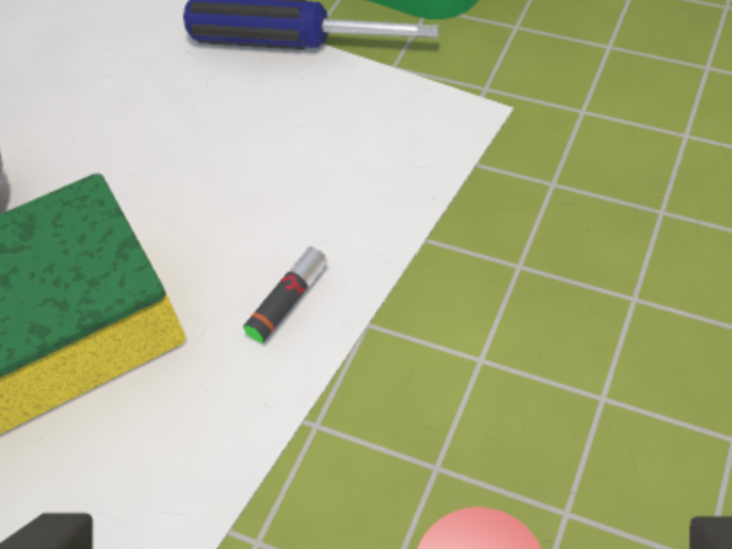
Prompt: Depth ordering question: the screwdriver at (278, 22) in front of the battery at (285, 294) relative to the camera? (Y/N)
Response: N

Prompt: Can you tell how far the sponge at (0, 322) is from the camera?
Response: 327mm

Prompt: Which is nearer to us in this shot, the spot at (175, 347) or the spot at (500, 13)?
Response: the spot at (175, 347)

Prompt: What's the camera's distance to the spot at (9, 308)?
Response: 331mm

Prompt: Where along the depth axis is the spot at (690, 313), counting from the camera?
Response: 349mm

